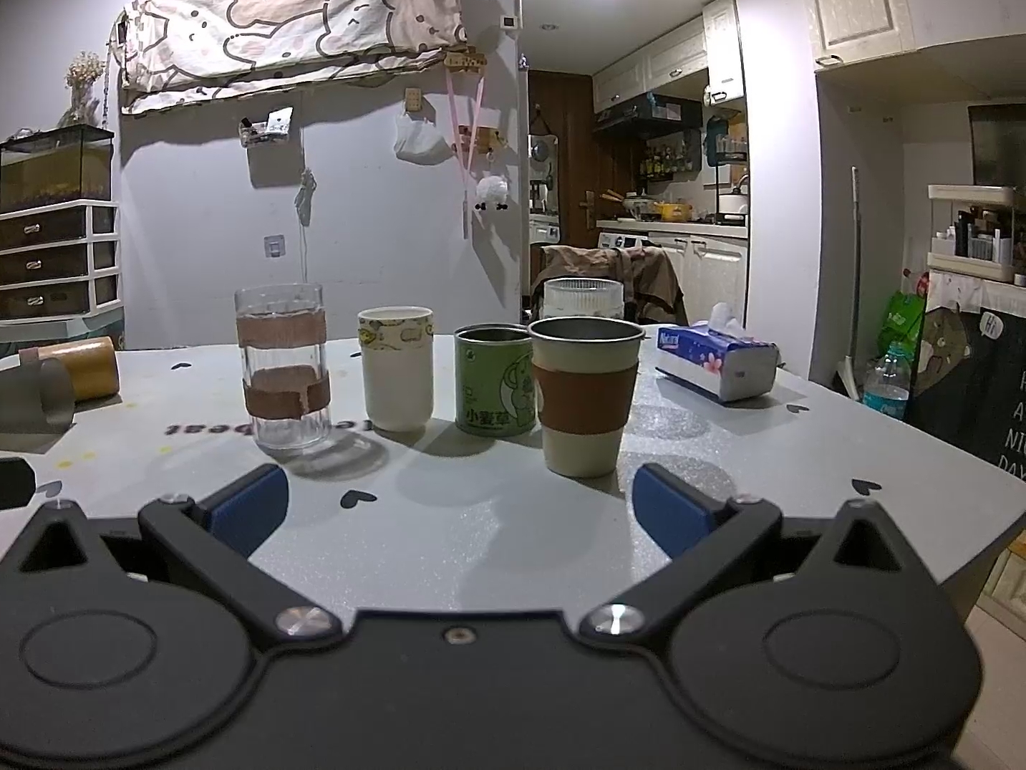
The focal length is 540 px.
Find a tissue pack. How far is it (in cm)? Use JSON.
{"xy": [714, 359], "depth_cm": 48.9}
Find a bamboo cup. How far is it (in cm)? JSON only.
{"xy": [82, 367], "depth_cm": 48.2}
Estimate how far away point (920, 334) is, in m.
1.175
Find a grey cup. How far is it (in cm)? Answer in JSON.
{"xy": [21, 397], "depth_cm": 37.6}
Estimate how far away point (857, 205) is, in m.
1.370
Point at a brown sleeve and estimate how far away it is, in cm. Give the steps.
Pixel: (585, 395)
Opposite edges: (540, 399), (631, 399)
Apparent span = 631 - 540 = 91 px
True span ≈ 6.3 cm
Distance from the camera = focal length × true span / apparent span = 540 × 6.3 / 91 = 37.4 cm
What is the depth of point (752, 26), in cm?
163.5
